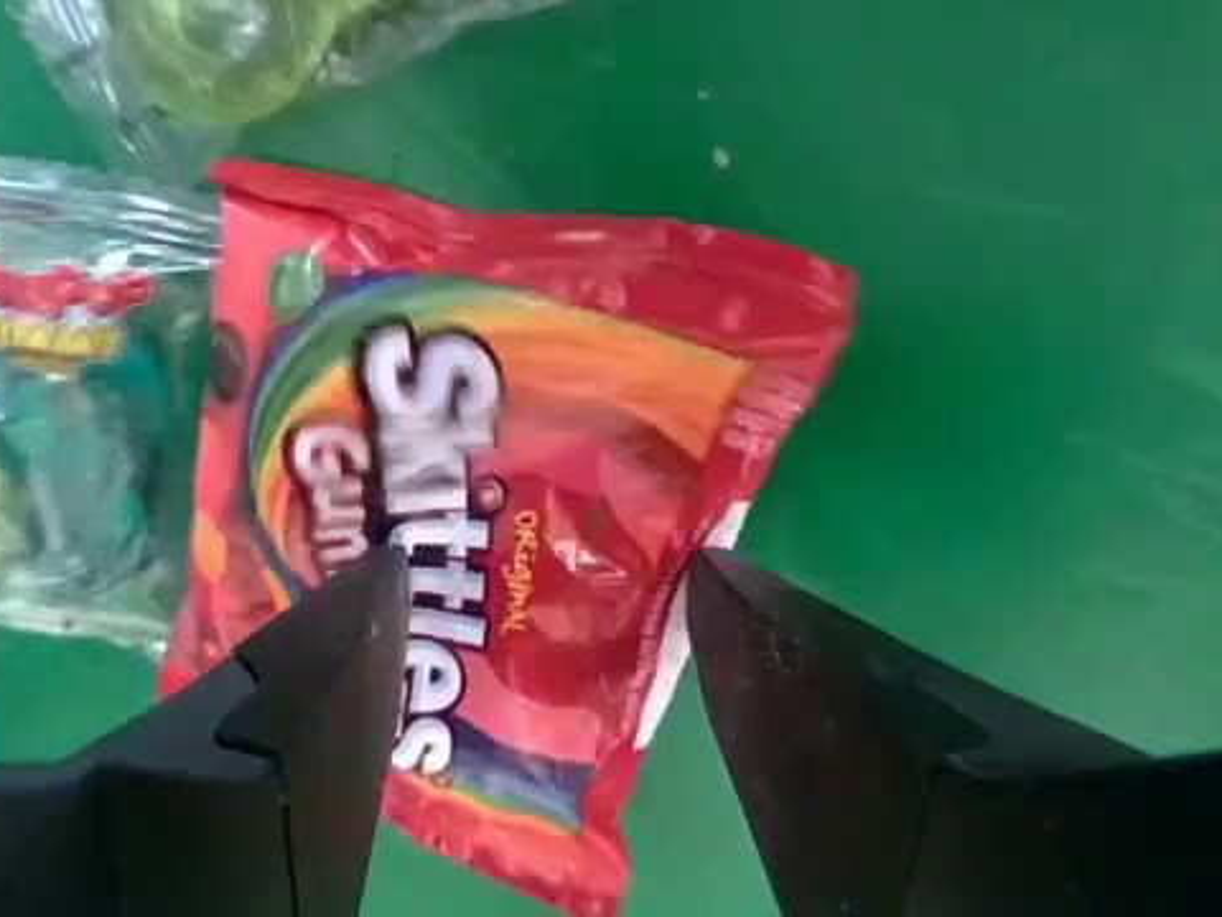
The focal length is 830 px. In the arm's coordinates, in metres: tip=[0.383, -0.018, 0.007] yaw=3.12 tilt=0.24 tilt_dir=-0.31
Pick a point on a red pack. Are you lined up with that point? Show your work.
Red pack: at (512, 383)
Where the gripper would land: (571, 592)
Offset right in the image: about -0.008 m
Offset up in the image: about 0.029 m
Image right, in the arm's axes = (cos(yaw), sin(yaw)) = (cos(3.12), sin(3.12)) = (-1.000, 0.022)
Image up, in the arm's axes = (-sin(yaw), cos(yaw)) = (-0.022, -1.000)
Move = offset right * image right + offset up * image up = -0.008 * (-1.000, 0.022) + 0.029 * (-0.022, -1.000) = (0.007, -0.029) m
Goal = tip + move = (0.383, -0.018) + (0.007, -0.029) = (0.390, -0.047) m
Length of the move = sqrt(0.007^2 + (-0.029)^2) = 0.030 m
Lined up (within 0.02 m)? 0.030 >= 0.02, so no
